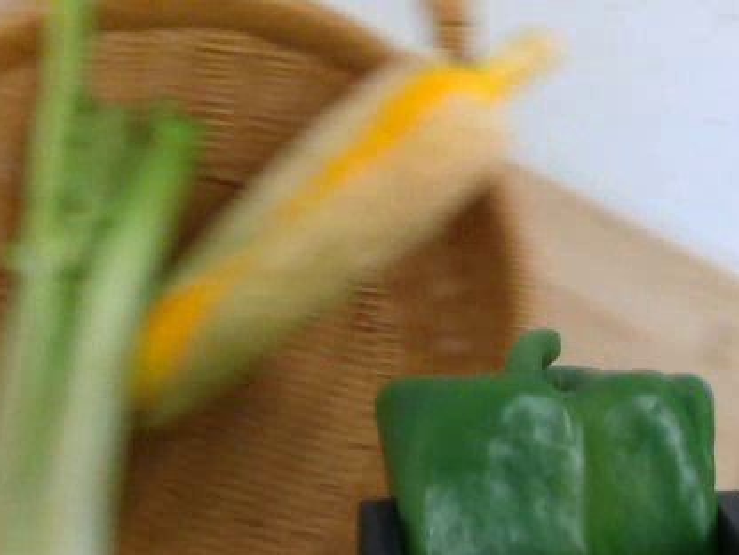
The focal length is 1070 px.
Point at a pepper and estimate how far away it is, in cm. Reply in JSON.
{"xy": [555, 534], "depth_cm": 16.9}
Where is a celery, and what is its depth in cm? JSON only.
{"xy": [48, 481], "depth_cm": 39.3}
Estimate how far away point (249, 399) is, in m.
0.447
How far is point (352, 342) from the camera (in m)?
0.458
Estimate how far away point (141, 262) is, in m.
0.416
